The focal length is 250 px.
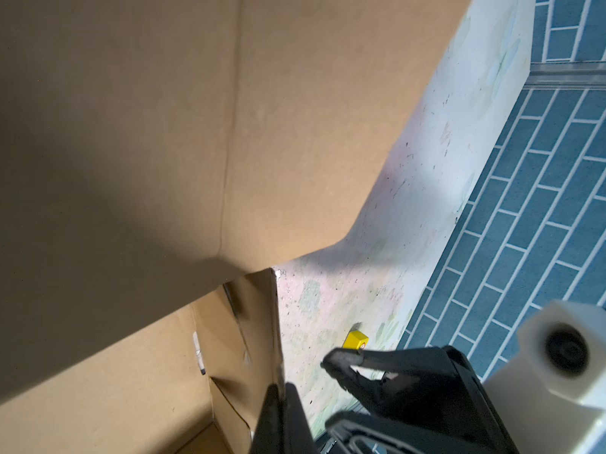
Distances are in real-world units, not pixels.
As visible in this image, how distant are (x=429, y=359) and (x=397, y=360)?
0.95 inches

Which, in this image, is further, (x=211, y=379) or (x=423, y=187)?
(x=423, y=187)

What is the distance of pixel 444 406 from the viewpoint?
0.157 meters

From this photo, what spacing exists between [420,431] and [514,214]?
65.3 cm

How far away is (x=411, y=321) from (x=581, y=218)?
1.270ft

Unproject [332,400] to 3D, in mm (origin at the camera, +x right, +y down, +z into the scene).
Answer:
(49, 278, 422)

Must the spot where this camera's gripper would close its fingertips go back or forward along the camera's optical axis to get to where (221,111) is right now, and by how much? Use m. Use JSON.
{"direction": "back", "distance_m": 0.040}

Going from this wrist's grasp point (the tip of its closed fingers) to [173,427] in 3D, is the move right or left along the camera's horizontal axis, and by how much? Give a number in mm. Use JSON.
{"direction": "left", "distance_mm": 85}

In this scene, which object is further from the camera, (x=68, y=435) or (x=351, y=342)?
(x=351, y=342)

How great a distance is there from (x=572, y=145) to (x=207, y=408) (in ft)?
2.570

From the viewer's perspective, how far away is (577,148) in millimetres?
578

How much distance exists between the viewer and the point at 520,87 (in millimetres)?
562

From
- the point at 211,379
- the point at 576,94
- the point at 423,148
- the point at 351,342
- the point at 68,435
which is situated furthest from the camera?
the point at 576,94

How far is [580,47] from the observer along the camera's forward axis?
0.541m

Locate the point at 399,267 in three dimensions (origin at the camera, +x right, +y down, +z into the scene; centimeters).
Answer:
(15.3, 6.3, 42.3)

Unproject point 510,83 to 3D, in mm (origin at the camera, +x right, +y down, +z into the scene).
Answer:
(351, -227, 494)

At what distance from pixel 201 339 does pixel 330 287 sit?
0.492ft

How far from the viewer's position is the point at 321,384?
35.5 cm

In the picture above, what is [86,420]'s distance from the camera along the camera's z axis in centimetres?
12.0

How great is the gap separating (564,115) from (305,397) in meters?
0.729

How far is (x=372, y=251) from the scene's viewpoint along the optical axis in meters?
0.319

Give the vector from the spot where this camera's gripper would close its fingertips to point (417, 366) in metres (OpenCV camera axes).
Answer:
(0.077, 0.020, 0.065)

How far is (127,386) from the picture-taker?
0.131 m

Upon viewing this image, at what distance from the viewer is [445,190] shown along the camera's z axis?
45.2 centimetres

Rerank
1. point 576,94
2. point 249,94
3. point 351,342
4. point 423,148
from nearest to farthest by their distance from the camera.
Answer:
point 249,94, point 423,148, point 351,342, point 576,94

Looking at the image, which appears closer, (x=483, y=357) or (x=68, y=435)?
(x=68, y=435)

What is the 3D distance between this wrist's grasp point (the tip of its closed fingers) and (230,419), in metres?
0.114
